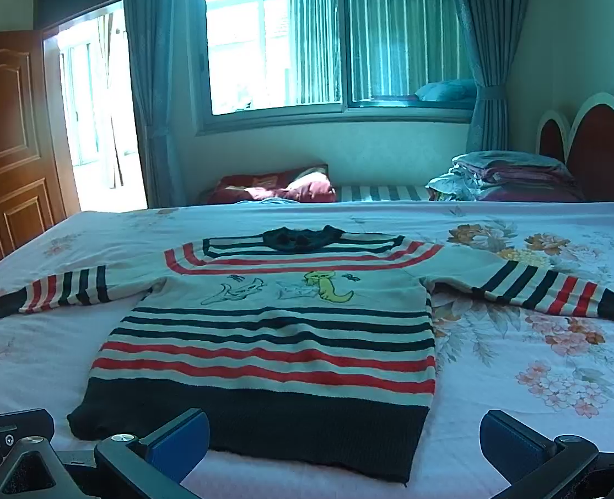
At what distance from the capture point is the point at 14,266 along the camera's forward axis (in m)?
0.813

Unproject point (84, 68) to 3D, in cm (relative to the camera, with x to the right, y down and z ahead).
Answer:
(-249.4, -210.1, 381.5)

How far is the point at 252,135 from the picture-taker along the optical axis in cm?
237.2

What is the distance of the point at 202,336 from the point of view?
0.523 meters

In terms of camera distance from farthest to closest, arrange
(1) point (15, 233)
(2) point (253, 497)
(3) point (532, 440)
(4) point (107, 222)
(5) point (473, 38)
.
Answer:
(1) point (15, 233) > (5) point (473, 38) > (4) point (107, 222) > (2) point (253, 497) > (3) point (532, 440)

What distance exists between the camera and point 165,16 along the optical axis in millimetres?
2024

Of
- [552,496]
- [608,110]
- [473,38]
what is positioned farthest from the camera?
[473,38]

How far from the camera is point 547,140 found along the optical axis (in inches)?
78.44

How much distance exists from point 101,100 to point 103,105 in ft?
0.214

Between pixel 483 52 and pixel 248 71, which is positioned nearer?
pixel 483 52

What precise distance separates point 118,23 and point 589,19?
4107 millimetres

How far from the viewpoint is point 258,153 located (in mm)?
2400

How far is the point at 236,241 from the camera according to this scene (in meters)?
0.834

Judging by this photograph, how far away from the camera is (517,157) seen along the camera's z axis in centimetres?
151.2

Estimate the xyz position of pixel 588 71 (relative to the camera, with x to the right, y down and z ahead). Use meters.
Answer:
(1.349, -0.960, 1.571)

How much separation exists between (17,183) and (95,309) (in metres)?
2.273

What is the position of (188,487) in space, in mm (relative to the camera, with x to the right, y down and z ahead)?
(-109, 201, 305)

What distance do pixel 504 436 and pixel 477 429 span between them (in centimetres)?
28.1

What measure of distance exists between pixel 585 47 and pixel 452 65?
0.834 metres

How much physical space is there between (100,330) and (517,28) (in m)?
2.422

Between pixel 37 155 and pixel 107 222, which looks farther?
pixel 37 155

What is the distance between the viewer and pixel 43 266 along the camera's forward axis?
0.804 meters

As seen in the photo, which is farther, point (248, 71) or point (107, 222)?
point (248, 71)
